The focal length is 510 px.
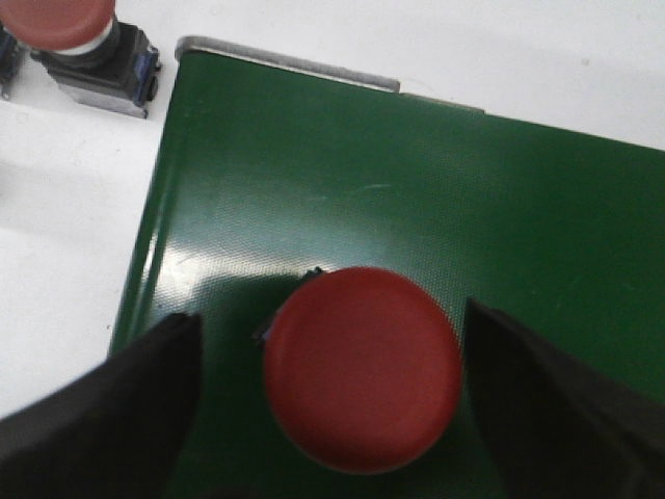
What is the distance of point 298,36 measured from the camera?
0.840ft

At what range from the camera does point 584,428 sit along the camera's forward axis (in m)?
0.078

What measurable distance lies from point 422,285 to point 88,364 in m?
0.151

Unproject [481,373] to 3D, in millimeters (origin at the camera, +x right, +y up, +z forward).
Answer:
(33, -33, 115)

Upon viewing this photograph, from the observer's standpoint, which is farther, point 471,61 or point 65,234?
point 471,61

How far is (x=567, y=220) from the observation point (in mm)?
184

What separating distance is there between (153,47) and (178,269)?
0.379 feet

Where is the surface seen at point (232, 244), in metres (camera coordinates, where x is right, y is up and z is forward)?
(-0.034, -0.006, 0.171)

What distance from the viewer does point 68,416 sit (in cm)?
7.2

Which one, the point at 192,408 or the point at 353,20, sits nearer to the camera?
the point at 192,408

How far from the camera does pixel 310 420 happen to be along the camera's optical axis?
0.106 meters

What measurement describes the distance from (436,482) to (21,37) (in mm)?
198

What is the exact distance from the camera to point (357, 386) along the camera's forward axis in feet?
0.353

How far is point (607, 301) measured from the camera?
18.2 centimetres

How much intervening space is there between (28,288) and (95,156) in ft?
0.213

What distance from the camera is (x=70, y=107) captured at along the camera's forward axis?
0.783ft

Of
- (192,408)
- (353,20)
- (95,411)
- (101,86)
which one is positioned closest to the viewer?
(95,411)

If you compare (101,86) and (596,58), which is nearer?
(101,86)

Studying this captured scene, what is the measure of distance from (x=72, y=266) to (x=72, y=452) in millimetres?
178

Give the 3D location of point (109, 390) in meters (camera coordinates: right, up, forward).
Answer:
(-0.035, -0.026, 0.081)

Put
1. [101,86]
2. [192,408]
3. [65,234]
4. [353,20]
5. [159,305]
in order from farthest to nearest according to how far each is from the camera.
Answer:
[353,20] → [65,234] → [101,86] → [159,305] → [192,408]

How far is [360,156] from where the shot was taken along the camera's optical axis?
0.588 ft

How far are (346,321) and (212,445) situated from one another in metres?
0.081
